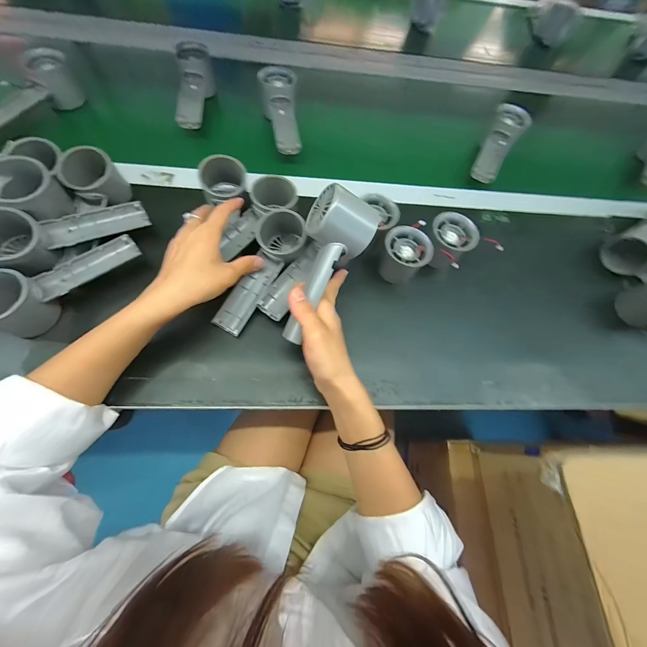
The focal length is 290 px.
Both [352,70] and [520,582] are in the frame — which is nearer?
[520,582]

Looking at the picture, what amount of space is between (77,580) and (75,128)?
639 mm

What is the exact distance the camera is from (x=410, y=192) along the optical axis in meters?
0.45

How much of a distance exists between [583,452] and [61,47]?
4.230 ft

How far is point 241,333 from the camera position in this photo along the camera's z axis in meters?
0.33

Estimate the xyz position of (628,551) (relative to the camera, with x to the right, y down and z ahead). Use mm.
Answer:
(358, 268, 335)

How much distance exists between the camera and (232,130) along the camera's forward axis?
57.5cm

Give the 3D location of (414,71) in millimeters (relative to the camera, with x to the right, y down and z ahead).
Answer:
(207, -574, 651)

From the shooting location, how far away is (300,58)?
611 mm

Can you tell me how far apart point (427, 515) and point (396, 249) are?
284 mm

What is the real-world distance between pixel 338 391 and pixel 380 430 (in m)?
0.06

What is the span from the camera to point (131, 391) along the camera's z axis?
0.30m

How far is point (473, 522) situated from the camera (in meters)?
0.58

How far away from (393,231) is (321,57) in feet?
1.82

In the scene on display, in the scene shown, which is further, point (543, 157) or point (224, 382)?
point (543, 157)

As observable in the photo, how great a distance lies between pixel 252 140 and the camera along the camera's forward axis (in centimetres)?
60.2

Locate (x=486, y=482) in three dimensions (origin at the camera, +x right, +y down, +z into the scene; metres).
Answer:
(0.326, 0.318, 0.570)

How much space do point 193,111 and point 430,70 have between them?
54.5 centimetres

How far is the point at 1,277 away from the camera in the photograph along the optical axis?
0.28m

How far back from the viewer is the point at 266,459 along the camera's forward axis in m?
0.45

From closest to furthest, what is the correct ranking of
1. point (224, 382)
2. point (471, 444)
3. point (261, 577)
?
point (261, 577) → point (224, 382) → point (471, 444)

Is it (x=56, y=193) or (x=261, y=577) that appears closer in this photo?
(x=261, y=577)

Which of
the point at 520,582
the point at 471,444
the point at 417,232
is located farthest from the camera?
the point at 471,444
